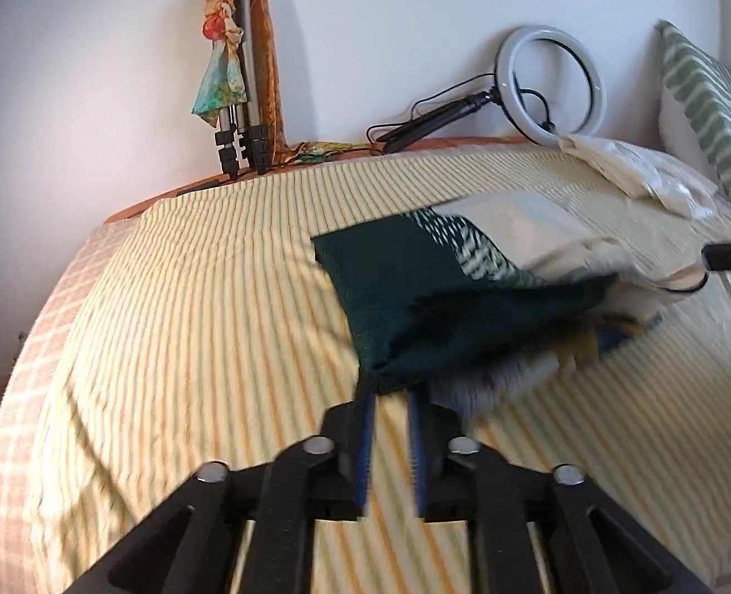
The distance between the camera and the striped bedspread at (193, 331) comes out to 218 millimeters.
Of point (258, 343) and point (428, 582), the one farther from the camera is point (258, 343).
Point (478, 127) is more remote from the camera than point (148, 385) by 359 millimeters.
